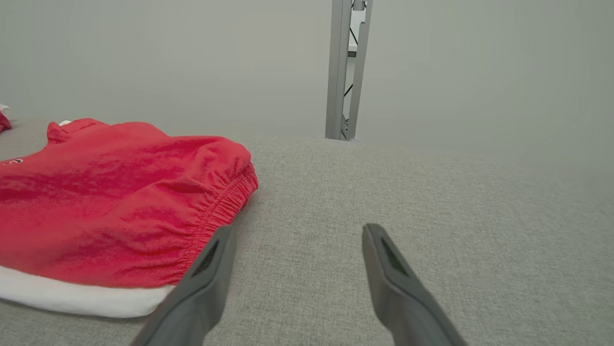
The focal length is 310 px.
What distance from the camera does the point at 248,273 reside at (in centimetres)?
19.7

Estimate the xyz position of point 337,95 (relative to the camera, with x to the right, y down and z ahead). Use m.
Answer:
(0.064, -0.162, 0.678)

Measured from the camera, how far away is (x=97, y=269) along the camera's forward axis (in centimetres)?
17.2

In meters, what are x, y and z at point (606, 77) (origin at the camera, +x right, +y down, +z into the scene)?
(0.534, -0.169, 0.572)

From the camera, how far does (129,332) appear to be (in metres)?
0.16

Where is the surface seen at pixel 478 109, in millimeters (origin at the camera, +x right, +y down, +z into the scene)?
(339, -124, 641)

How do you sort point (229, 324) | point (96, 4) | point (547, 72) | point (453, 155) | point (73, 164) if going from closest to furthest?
point (229, 324), point (73, 164), point (453, 155), point (547, 72), point (96, 4)

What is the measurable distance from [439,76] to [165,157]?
564mm

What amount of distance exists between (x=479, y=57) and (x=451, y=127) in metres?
0.14

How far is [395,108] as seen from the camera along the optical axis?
674 millimetres

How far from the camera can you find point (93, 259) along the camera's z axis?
0.573 feet

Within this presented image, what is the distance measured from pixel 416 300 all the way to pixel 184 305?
0.185 feet

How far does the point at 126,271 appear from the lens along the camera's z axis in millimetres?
172

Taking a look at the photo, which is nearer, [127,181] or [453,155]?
[127,181]

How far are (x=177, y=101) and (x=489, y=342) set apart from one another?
74.1cm

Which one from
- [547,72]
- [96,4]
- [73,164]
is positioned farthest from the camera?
[96,4]

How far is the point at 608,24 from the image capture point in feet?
1.76

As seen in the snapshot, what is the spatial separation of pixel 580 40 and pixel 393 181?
51.2 centimetres

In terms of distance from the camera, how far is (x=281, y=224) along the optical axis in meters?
0.24

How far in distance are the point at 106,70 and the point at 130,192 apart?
0.66 m

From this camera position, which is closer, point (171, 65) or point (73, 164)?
point (73, 164)

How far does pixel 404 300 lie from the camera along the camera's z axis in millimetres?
75

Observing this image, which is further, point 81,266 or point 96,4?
point 96,4
